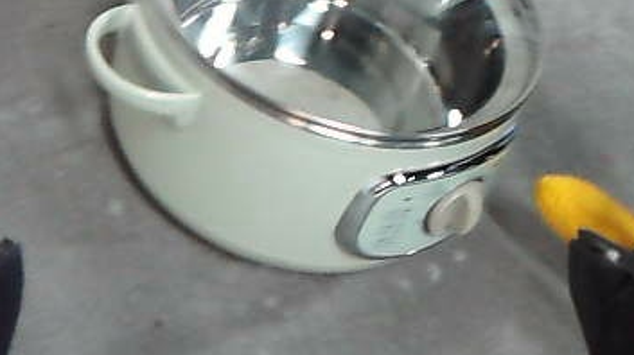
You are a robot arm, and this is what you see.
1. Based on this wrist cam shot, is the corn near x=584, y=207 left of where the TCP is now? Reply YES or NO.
NO
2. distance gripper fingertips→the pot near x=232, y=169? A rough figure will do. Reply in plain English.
I'd put it at 284 millimeters.
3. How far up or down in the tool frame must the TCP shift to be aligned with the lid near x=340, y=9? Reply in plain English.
For the arm to point straight at the lid near x=340, y=9, its up/down shift in the gripper's own frame is 67 millimeters down.
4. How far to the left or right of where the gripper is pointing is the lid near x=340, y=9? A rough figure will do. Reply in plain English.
Roughly 30 millimeters to the right.
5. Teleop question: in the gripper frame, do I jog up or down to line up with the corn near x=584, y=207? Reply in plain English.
You'd move down.
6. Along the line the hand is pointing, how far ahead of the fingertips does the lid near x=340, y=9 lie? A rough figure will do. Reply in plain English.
Approx. 430 millimeters.
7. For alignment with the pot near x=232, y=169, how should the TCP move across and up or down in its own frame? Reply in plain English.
Move 33 millimeters to the left and 108 millimeters down.
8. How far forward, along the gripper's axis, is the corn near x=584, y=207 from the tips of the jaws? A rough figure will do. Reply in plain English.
Roughly 328 millimeters ahead of the tips.
